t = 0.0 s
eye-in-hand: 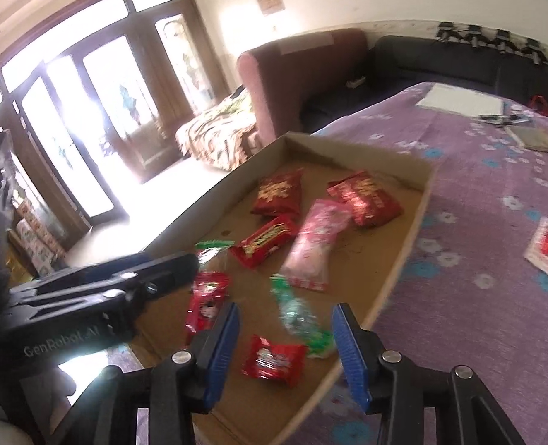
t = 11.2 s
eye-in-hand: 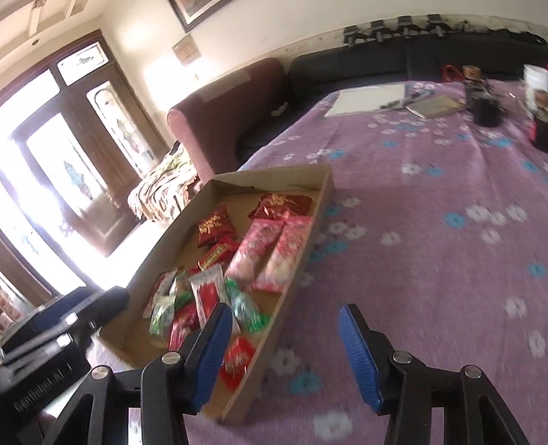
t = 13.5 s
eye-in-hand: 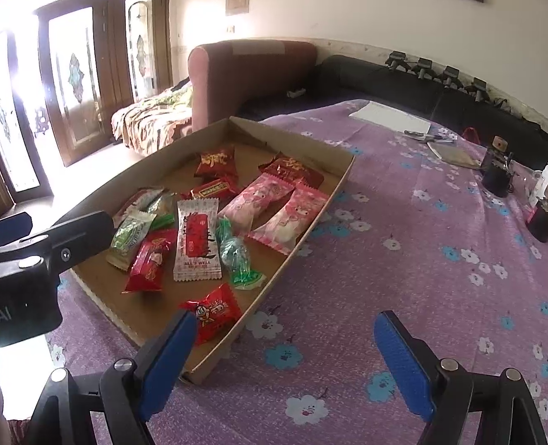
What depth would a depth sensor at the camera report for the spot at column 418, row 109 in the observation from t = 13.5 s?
Estimated at 120 centimeters.
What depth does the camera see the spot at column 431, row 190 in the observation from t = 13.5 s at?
Maybe 31 centimeters.
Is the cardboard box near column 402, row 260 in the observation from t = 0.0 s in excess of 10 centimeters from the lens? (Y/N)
Y.
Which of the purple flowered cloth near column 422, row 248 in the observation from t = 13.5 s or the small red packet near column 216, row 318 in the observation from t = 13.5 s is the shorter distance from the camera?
Pretty sure it's the small red packet.
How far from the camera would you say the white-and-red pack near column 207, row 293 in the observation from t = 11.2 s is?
Maybe 24 centimeters.
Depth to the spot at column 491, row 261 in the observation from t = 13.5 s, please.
Depth: 22 centimeters.
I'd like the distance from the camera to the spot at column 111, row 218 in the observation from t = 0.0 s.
The spot at column 111, row 218 in the observation from t = 0.0 s sits about 233 centimeters away.
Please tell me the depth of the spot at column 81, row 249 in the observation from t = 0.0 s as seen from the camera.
It's 215 centimeters away.
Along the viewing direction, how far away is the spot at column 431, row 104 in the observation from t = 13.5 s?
It's roughly 115 centimeters from the lens.
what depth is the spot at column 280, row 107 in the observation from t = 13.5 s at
Looks like 138 centimeters.
